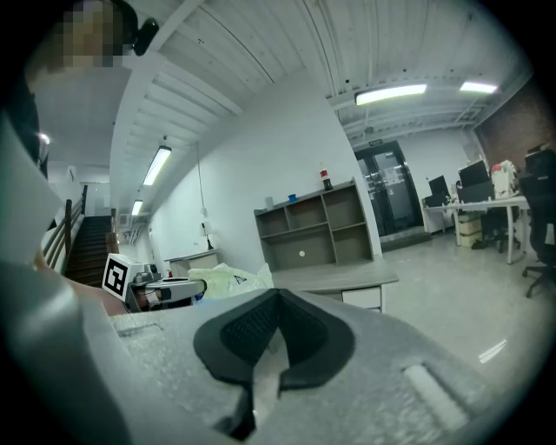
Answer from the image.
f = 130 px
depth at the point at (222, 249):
161.1 centimeters.
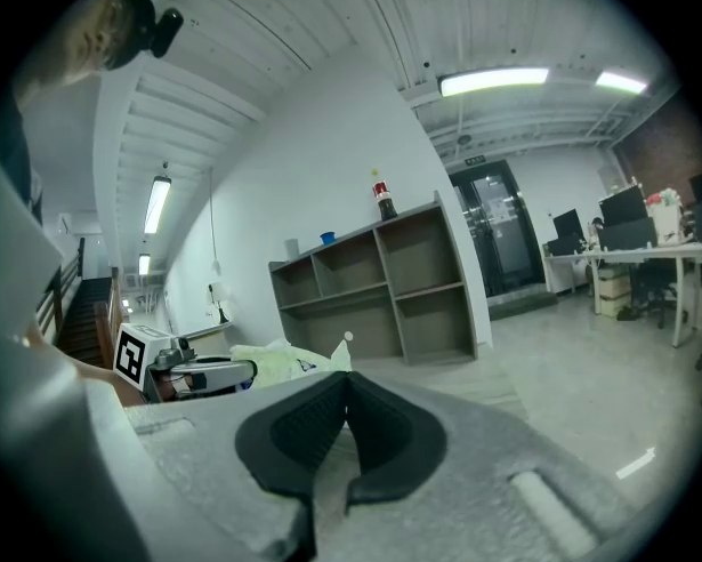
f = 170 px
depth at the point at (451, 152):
221.0 centimeters.
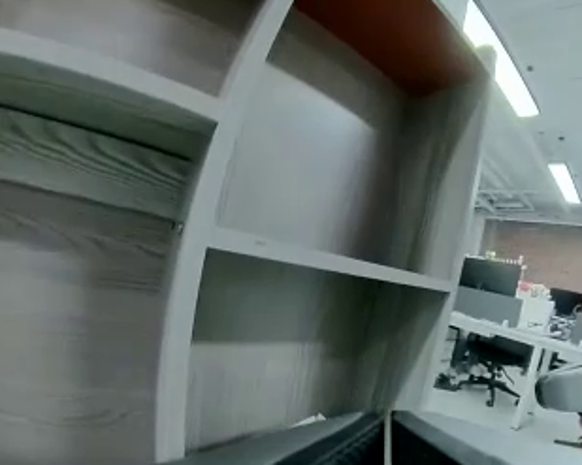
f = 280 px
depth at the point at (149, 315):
26.5 centimeters.
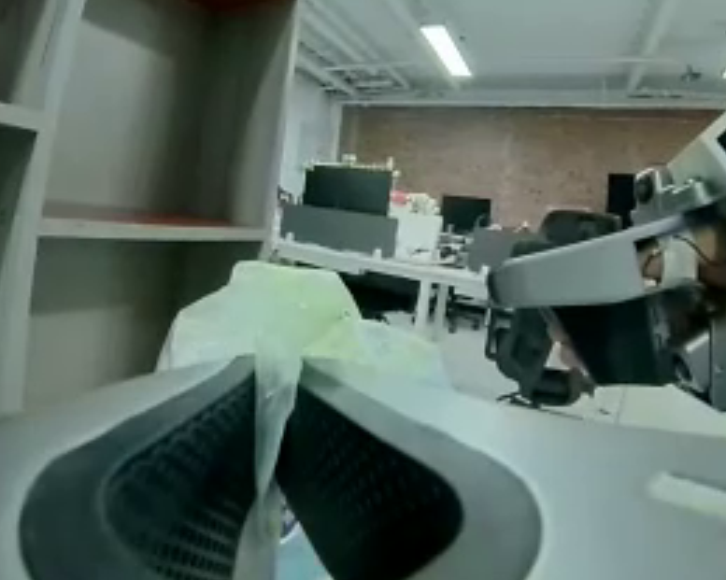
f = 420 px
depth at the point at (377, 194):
257.5 centimeters.
